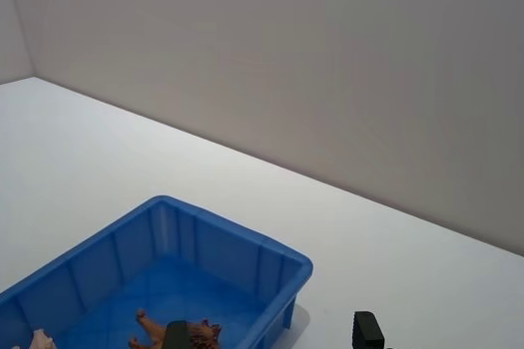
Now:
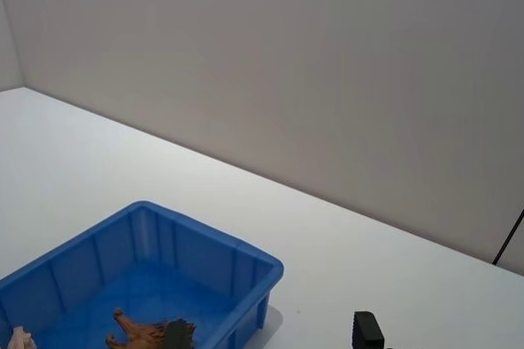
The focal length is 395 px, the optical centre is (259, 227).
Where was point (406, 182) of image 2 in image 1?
[435, 172]
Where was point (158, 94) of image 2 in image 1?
[172, 83]
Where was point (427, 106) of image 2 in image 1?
[460, 91]
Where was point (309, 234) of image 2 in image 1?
[334, 228]
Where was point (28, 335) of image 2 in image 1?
[49, 340]
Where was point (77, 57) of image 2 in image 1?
[88, 46]
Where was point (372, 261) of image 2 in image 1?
[401, 256]
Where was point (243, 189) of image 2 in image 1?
[262, 181]
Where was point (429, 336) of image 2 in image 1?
[465, 335]
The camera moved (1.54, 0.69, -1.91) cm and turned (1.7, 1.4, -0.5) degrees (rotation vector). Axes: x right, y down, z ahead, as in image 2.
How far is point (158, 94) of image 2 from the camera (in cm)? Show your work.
Match in image 1: (172, 83)
Lens distortion: small
Corrected for the turn = (172, 83) rotated by (-1.7, -1.4, 0.5) degrees = (164, 95)
Parallax in x = 164 - 158 = 6 px, too small to triangulate
Depth ≈ 67.8 cm
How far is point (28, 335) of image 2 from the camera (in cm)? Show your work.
Match in image 1: (49, 340)
Lens distortion: small
Corrected for the turn = (49, 340) rotated by (-1.7, -1.4, 0.5) degrees = (33, 352)
Parallax in y = 352 - 335 = 17 px
Pixels from centre = 352 - 227 = 125 px
Depth = (focal length * move down - pixels from centre * move ahead) / parallax = (395 * 0.69 - 125 * (-1.91)) / 17 = (272.55 - (-238.75)) / 17 = 511.3 / 17 = 30.1 cm
